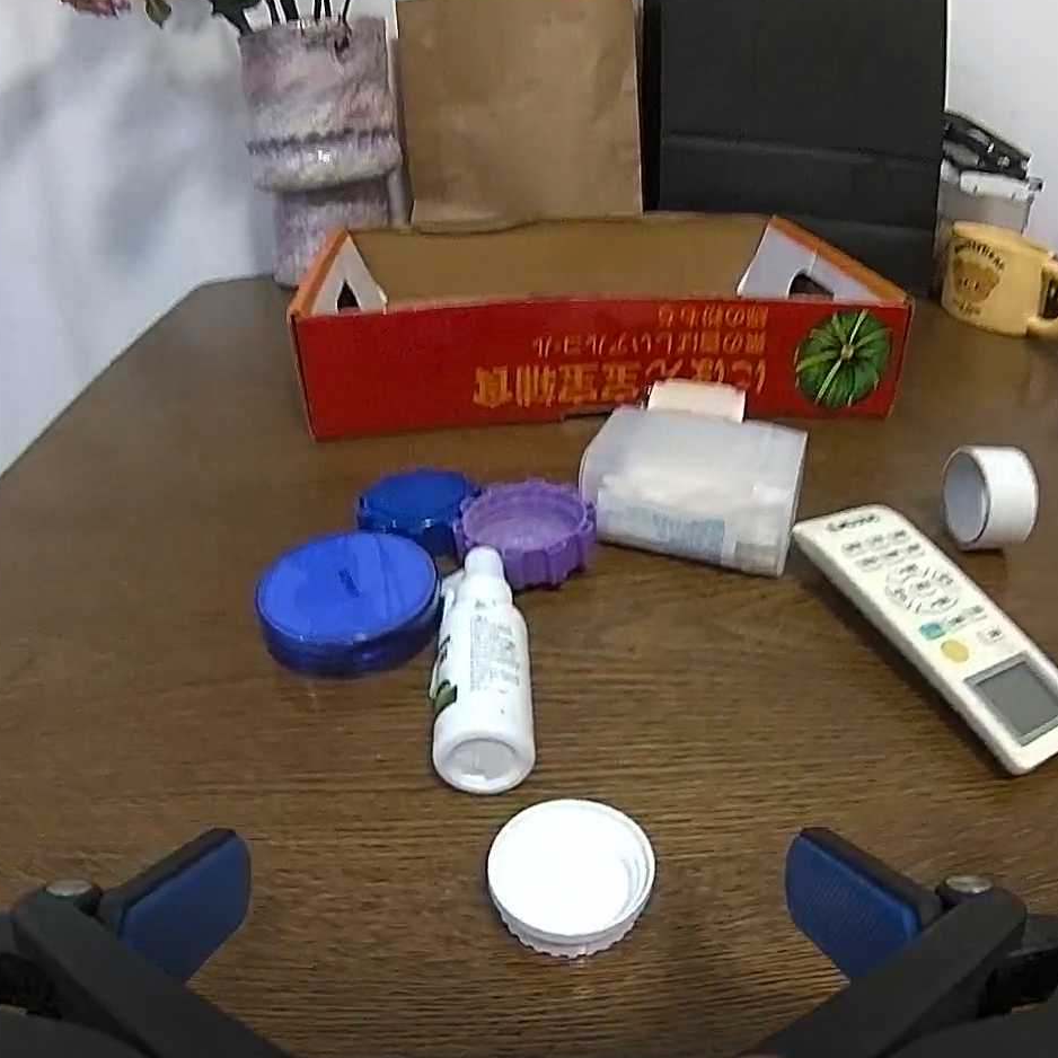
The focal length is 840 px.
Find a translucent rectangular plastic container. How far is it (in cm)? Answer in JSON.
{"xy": [708, 488], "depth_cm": 30.6}
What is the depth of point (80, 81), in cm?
61.9
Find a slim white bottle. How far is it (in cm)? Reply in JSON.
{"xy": [483, 743], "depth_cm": 22.5}
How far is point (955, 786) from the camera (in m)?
0.232
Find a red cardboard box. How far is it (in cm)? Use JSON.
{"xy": [534, 320], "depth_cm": 38.8}
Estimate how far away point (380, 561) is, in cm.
30.0
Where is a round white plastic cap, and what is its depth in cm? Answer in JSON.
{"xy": [571, 871], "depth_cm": 19.9}
